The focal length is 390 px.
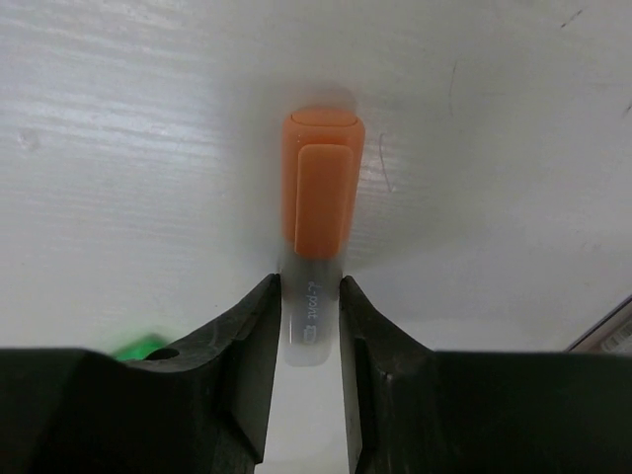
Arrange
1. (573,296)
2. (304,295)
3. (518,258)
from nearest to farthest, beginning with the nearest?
(304,295)
(518,258)
(573,296)

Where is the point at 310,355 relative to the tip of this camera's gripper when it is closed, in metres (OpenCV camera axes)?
(0.000, 0.030, 0.007)

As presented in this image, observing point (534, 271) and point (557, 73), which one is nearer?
point (557, 73)

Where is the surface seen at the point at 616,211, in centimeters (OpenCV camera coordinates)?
(11.3, -0.9, 14.8)

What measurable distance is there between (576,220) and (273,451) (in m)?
0.235

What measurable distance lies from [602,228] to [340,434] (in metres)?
0.197

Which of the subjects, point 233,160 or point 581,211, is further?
point 581,211

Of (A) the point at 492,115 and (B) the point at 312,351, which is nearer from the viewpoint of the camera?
(A) the point at 492,115

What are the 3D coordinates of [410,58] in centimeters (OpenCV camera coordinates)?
(2.3, -4.7, 10.4)

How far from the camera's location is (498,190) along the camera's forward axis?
0.446 feet

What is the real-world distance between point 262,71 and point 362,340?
7.3cm

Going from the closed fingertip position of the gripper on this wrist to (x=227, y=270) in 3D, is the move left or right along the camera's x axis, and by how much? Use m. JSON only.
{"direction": "left", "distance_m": 0.031}

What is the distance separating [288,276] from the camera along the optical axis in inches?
5.35

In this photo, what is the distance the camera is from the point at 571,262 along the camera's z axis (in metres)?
0.165

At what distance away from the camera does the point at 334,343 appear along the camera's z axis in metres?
0.184

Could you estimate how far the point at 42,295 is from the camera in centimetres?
14.9

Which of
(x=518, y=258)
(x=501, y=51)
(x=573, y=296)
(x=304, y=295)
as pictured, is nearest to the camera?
(x=501, y=51)

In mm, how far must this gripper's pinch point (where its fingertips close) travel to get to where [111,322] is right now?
87

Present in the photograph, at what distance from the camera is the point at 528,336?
0.199 metres

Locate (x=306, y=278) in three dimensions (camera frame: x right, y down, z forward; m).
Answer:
(-0.006, 0.015, 0.132)

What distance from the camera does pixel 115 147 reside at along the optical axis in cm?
11.3

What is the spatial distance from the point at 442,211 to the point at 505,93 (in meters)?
0.044

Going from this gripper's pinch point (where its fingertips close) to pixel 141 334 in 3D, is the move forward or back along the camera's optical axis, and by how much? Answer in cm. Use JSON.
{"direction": "forward", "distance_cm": 1.9}

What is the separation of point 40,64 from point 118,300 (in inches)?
3.57

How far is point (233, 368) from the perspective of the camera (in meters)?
0.072

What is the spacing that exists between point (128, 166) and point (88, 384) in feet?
0.317

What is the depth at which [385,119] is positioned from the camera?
115mm
